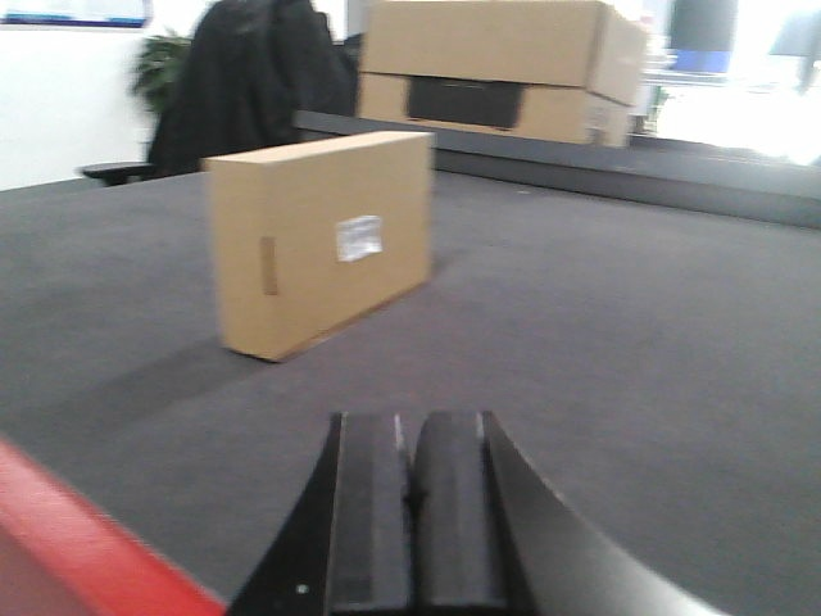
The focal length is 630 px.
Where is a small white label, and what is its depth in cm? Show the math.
Pixel: (359, 236)
Edges: (358, 217), (360, 259)
Size in the image = √((360 - 358)² + (259 - 217)²) = 42 px
Real size ≈ 3.6 cm
Depth = focal length × real size / size in the image = 630 × 3.6 / 42 = 54.0 cm
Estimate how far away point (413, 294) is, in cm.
59.7
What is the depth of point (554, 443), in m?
0.388
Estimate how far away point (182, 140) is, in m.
1.723
